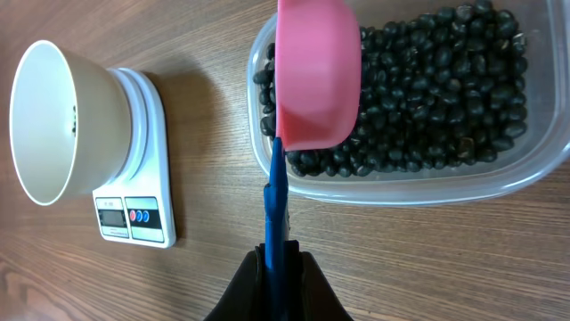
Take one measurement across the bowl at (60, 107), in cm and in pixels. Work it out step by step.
Actual size ≈ 13.8 cm
Edge pixels: (70, 52), (70, 197)
Apparent size = 197 − 52 = 145 px
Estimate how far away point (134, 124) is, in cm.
31.2
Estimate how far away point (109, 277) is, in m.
0.429
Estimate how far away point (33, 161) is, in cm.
34.0
